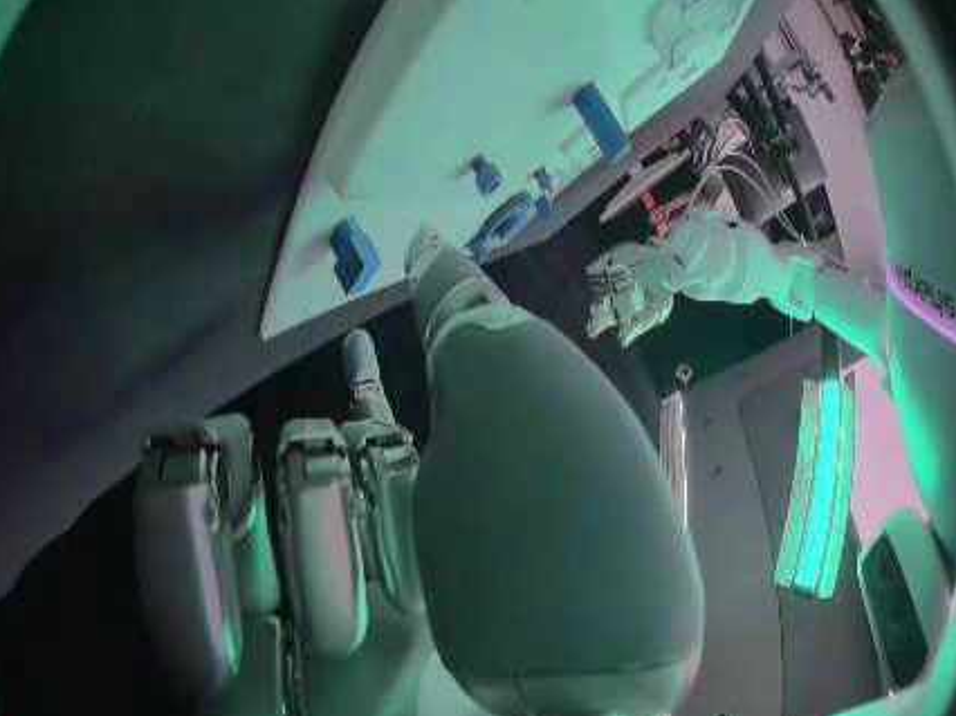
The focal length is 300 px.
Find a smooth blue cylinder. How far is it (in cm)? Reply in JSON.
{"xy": [611, 138], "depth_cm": 12.7}
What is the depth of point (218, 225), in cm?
8.7
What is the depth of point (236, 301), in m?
0.13
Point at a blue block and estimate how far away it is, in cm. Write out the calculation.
Pixel: (355, 256)
Edge pixels: (336, 264), (374, 245)
Span in pixels = √((374 − 336)² + (264 − 245)²) = 42 px
True span ≈ 2.0 cm
Depth = focal length × true span ÷ span in pixels = 300 × 2.0 ÷ 42 = 14.3 cm
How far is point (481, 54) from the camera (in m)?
0.07
